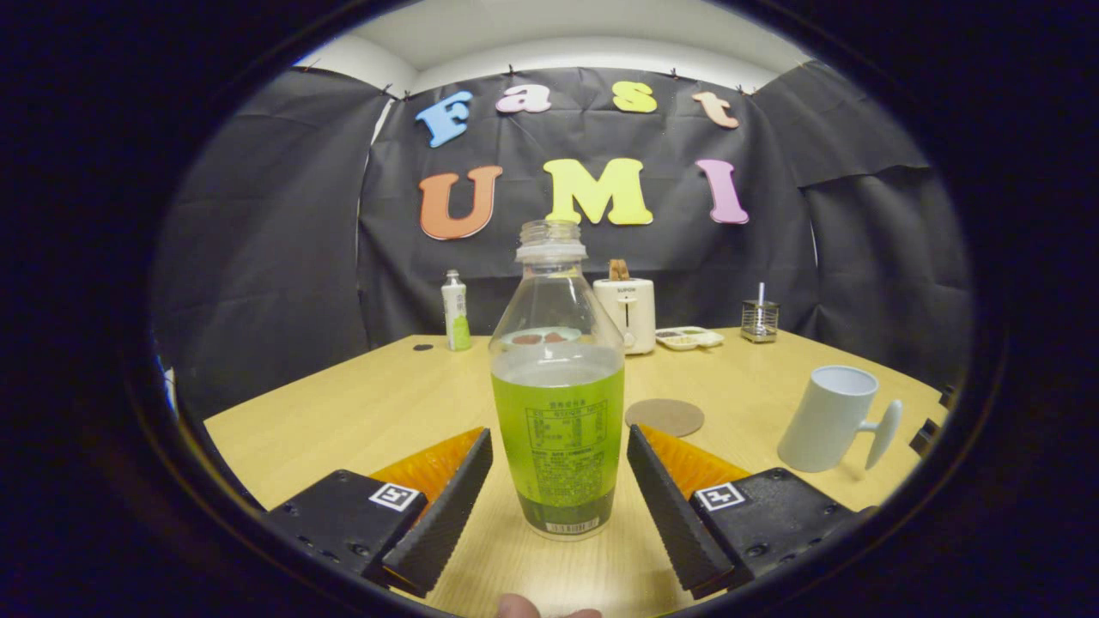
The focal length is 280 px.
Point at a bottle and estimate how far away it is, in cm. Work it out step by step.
Pixel: (555, 346)
Edges: (492, 380), (623, 380)
Apparent size = 623 - 492 = 131 px
True size: about 6.0 cm
Distance = focal length * true size / apparent size = 280 * 6.0 / 131 = 12.8 cm
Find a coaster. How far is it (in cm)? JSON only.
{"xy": [670, 415], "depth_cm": 28.9}
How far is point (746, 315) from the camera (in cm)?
56.9
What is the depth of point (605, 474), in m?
0.123
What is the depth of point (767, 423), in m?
0.219
